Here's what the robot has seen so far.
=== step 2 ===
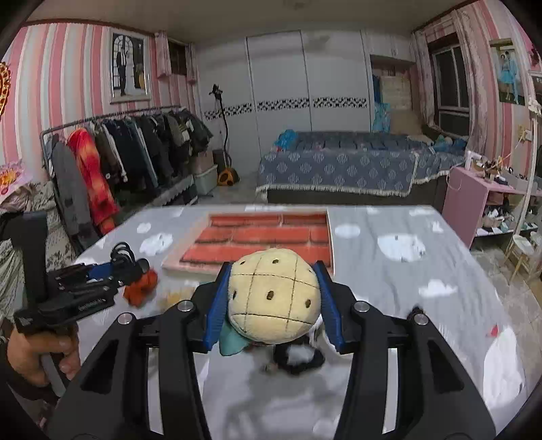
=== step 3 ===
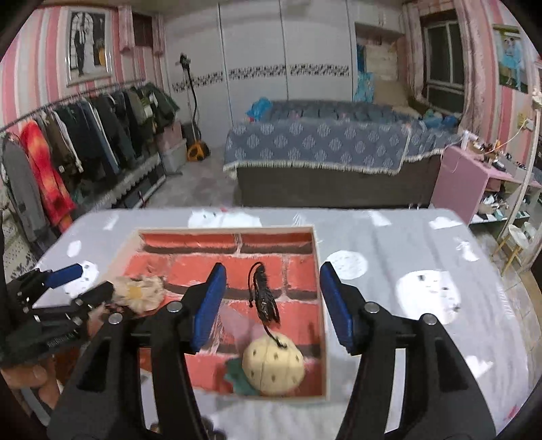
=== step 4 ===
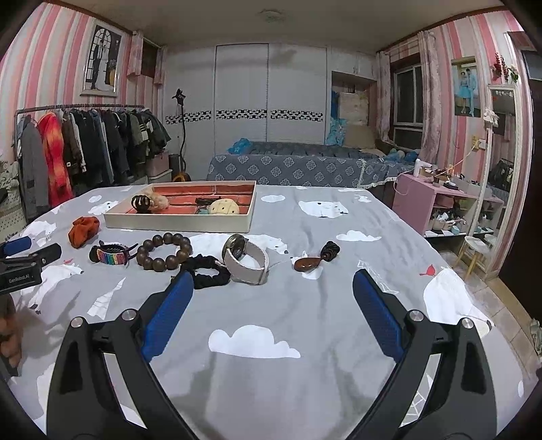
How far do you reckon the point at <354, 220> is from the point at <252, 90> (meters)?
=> Roughly 3.47 m
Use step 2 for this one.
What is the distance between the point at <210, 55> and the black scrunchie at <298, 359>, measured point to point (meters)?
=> Roughly 4.13 m
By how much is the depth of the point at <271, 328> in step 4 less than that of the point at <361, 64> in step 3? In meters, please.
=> 2.22 m
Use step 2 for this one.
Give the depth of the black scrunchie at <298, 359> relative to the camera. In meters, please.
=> Roughly 0.22 m
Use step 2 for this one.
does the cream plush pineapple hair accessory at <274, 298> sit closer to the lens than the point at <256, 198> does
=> Yes
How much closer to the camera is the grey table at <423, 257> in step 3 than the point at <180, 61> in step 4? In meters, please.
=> 2.50 m
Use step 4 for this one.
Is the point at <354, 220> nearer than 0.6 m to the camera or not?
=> Yes
